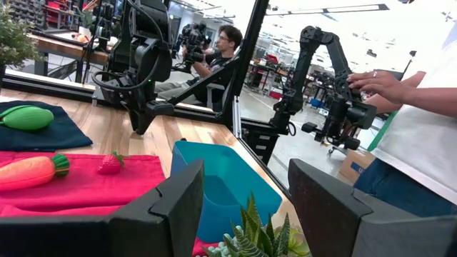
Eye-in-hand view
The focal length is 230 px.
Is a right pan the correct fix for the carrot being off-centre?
no
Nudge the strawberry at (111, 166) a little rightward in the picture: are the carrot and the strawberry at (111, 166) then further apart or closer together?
further apart
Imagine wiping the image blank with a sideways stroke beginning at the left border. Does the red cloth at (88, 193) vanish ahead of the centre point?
yes
